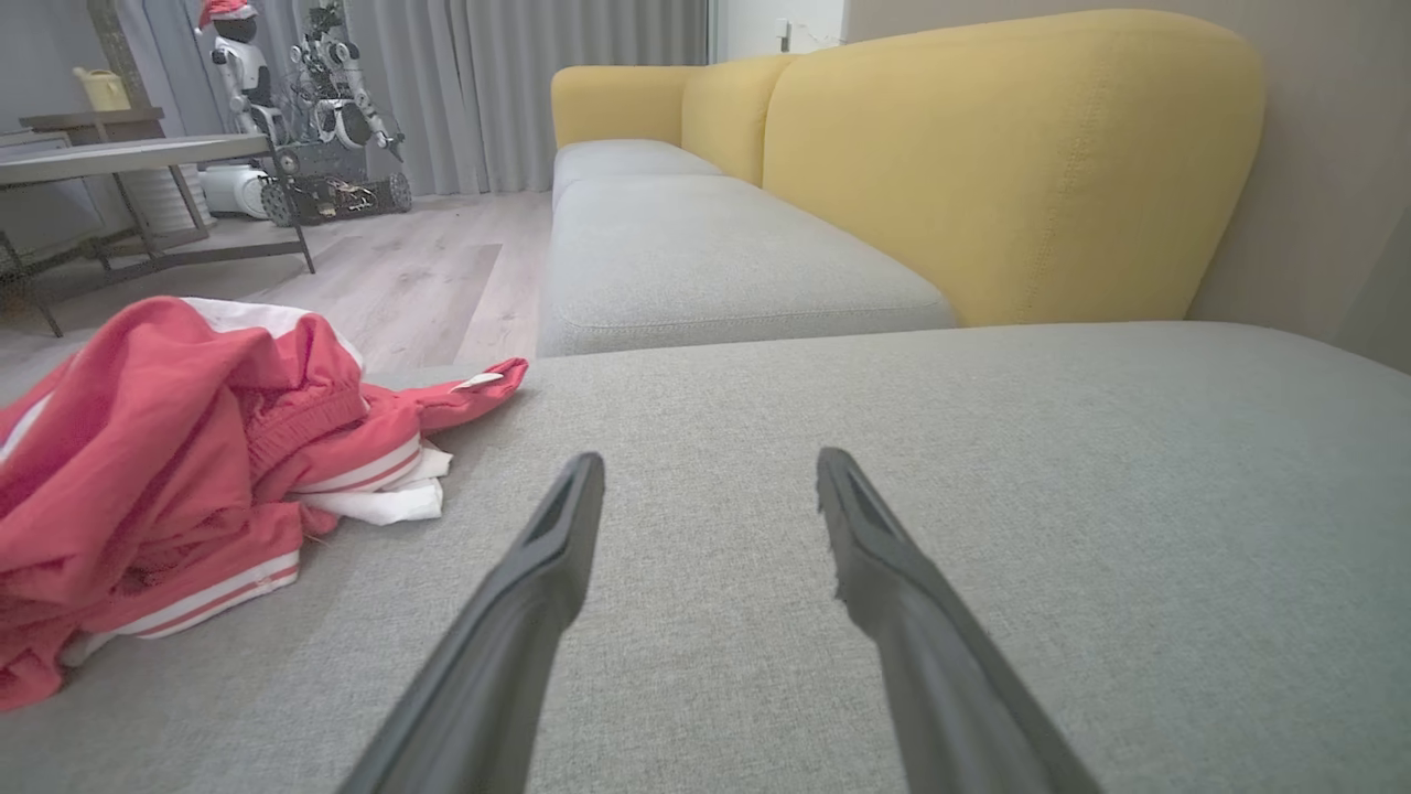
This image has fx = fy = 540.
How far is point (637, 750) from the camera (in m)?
0.19
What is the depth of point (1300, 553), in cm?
26.3
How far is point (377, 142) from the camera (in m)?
2.83
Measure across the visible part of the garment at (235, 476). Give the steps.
Physical span ≈ 15.0 cm
Opposite edges: (152, 298), (286, 584)
Apparent span = √((286 − 152)² + (584 − 298)²) = 316 px
